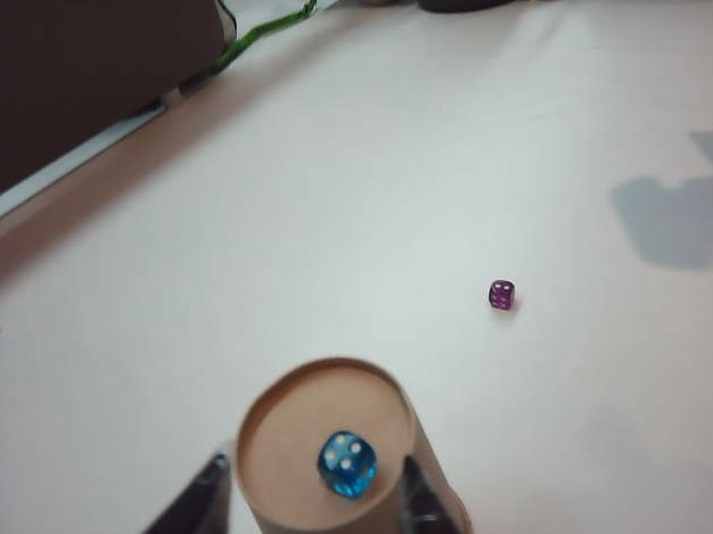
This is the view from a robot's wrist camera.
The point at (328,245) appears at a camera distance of 36.3 cm.
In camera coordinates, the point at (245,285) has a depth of 34.8 cm.
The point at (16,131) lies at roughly 46.6 cm from the camera.
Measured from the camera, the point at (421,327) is 29.2 cm away.
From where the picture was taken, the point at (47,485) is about 26.2 cm away.
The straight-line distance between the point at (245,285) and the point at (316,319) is 6.5 cm.
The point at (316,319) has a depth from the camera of 31.2 cm.
